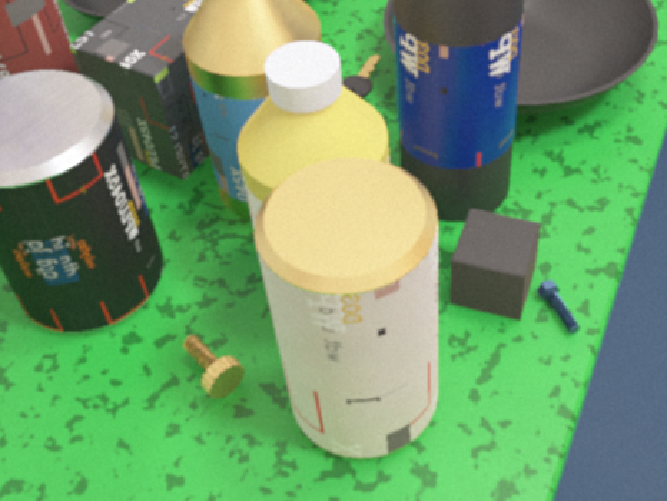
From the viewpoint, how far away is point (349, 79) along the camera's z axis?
56.0 centimetres

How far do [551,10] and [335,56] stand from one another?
0.893 ft

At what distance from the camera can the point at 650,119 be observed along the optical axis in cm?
51.9

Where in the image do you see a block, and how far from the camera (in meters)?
(494,264), 0.415 meters

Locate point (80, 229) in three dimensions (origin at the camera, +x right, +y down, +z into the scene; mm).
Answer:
(-110, -9, 400)

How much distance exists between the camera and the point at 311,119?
365 mm

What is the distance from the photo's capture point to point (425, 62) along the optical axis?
40.5 cm

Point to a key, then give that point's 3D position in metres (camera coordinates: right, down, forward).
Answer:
(361, 79), at (0.017, -0.106, 0.559)

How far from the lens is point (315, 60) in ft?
1.19

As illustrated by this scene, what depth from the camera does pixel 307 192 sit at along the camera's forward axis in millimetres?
333

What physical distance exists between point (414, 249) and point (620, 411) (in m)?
0.87

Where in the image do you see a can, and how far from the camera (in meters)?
(354, 301), 0.309 meters

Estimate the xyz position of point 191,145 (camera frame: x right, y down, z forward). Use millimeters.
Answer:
(-80, -59, 510)

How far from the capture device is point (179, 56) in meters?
0.47

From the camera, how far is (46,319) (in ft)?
1.46
